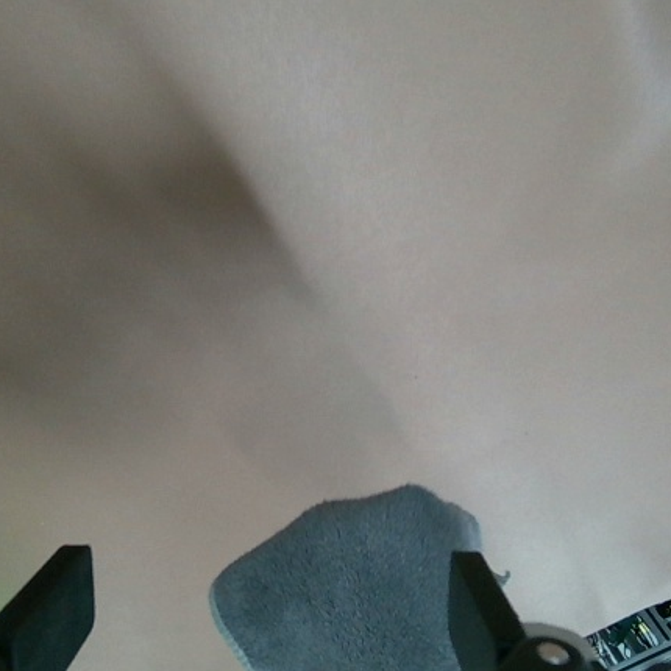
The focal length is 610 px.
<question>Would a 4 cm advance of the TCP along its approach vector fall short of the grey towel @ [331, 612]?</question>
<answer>yep</answer>
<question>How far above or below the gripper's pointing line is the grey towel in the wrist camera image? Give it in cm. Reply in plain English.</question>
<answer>The vertical component of the grey towel's offset from the gripper axis, in the wrist image, is 3.6 cm down.</answer>
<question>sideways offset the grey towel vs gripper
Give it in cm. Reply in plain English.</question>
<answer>The sideways correction needed to align the end effector with the grey towel is 1.8 cm right.</answer>
